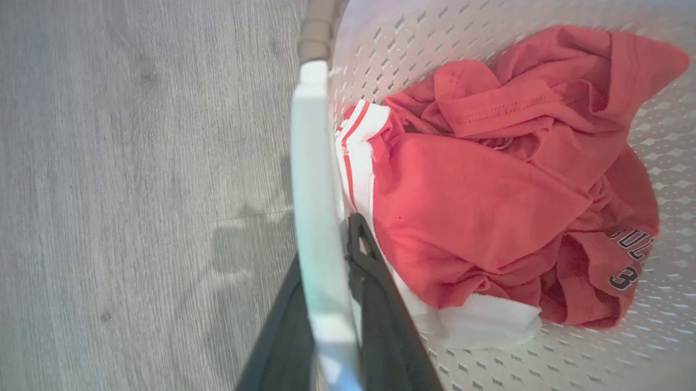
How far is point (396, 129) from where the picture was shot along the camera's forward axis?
17.6 cm

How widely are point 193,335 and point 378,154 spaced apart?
0.873ft

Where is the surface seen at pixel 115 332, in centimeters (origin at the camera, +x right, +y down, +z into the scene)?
(-23.7, 14.8, 26.1)

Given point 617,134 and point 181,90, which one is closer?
point 617,134

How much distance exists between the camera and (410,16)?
13.5 cm

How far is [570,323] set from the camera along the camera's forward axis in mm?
169

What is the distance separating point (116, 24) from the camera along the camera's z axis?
0.930 feet

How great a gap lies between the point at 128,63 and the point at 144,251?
0.670ft

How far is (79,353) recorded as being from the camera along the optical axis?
256 millimetres

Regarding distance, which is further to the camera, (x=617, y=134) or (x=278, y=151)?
(x=278, y=151)

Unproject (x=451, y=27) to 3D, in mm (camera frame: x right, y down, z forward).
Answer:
(61, -93, 154)

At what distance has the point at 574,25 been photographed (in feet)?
0.548

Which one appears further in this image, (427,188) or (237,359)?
(237,359)

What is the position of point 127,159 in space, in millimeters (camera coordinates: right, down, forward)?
(-230, -29, 274)

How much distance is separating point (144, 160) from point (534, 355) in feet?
1.232

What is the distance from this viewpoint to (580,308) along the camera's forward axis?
169 millimetres

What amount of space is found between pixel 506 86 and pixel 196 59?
30.2cm

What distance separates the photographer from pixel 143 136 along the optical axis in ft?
0.909

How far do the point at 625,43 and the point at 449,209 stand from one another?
14.4 cm

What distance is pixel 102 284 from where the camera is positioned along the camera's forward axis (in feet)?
0.863

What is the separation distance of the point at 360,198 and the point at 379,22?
0.092 m
